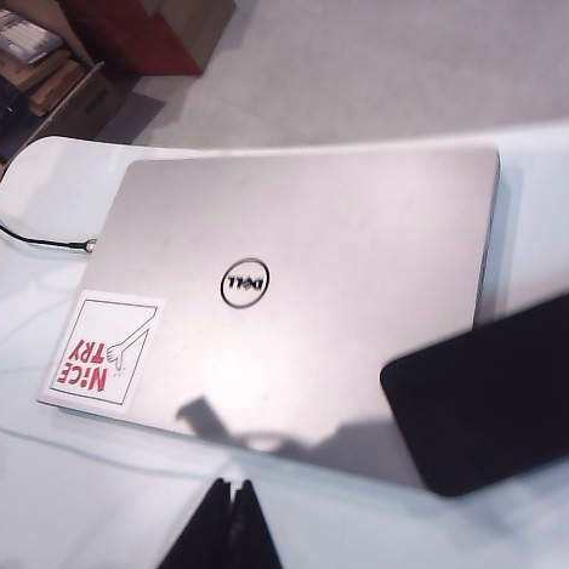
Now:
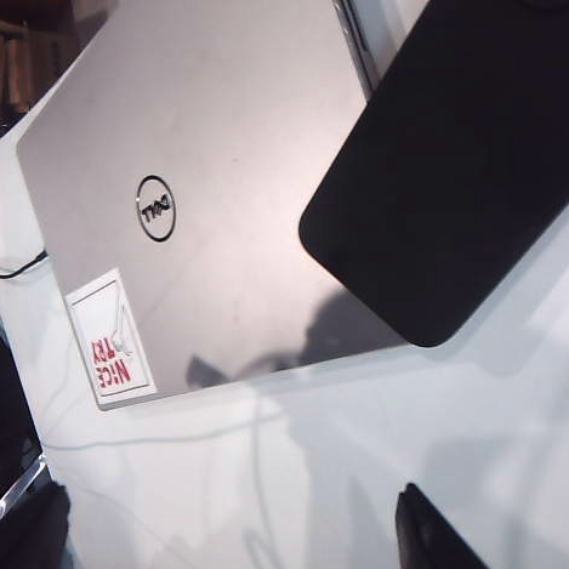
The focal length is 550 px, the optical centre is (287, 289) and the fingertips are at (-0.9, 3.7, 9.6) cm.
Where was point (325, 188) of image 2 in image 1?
[425, 354]
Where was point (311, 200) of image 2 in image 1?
[408, 355]
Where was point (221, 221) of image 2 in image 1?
[303, 326]
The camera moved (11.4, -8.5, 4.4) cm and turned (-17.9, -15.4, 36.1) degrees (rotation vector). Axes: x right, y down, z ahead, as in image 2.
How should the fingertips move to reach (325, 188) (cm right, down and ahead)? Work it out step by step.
In image 1: (425, 354)
Lens distortion: small
Without the rotation = (425, 354) rotated by (17.9, 15.4, -36.1) degrees = (554, 28)
Parallax in x = 554 - 325 = 229 px
Pixels from centre = 554 - 287 = 267 px
Depth = (focal length * move right - pixels from centre * move ahead) / parallax = (550 * 11.4 - 267 * 4.4) / 229 = (6270 - 1174.8) / 229 = 5095.2 / 229 = 22.2 cm
Right of the camera = (x - centre x) * depth / focal length = (325 - 287) * 22.2 / 550 = 1.5 cm
Down from the camera = (y - centre y) * depth / focal length = (188 - 289) * 22.2 / 550 = -4.1 cm
Offset = (right, down, depth) - fingertips = (1.5, -4.1, 22.2) - (-0.9, 3.7, 9.6) = (2.4, -7.8, 12.6) cm
Would the fingertips close on that exact spot? no
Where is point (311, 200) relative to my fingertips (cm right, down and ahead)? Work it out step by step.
In image 1: (408, 355)
Lens distortion: small
Without the rotation = (408, 355) rotated by (17.9, 15.4, -36.1) degrees = (537, 42)
Parallax in x = 537 - 311 = 226 px
Pixels from centre = 537 - 287 = 250 px
Depth = (focal length * move right - pixels from centre * move ahead) / parallax = (550 * 11.4 - 250 * 4.4) / 226 = (6270 - 1100) / 226 = 5170 / 226 = 22.9 cm
Right of the camera = (x - centre x) * depth / focal length = (311 - 287) * 22.9 / 550 = 1.0 cm
Down from the camera = (y - centre y) * depth / focal length = (200 - 289) * 22.9 / 550 = -3.7 cm
Offset = (right, down, depth) - fingertips = (1.0, -3.7, 22.9) - (-0.9, 3.7, 9.6) = (1.9, -7.4, 13.3) cm
Would the fingertips close on that exact spot? no
